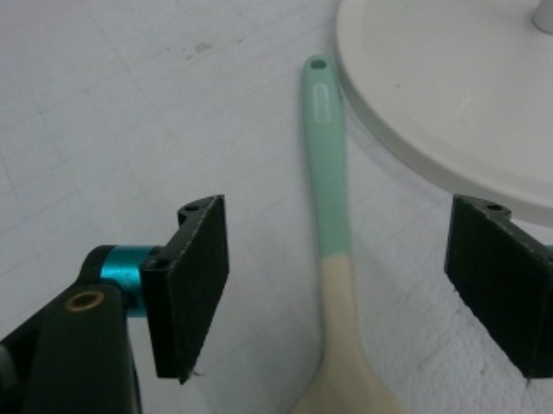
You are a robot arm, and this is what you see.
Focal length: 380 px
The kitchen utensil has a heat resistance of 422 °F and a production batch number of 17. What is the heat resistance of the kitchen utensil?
422 °F

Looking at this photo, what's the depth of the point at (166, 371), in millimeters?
70 mm

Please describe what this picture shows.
A utensil with a mint-green handle and a cream-coloured lower part lies on a pale surface beside a round white object, between two black gripper jaws.

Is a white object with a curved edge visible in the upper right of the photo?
Yes, a white object with a curved edge is visible there.

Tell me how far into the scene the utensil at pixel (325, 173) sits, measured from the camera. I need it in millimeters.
155 mm

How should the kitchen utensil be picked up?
Grasp it gently by its handle.

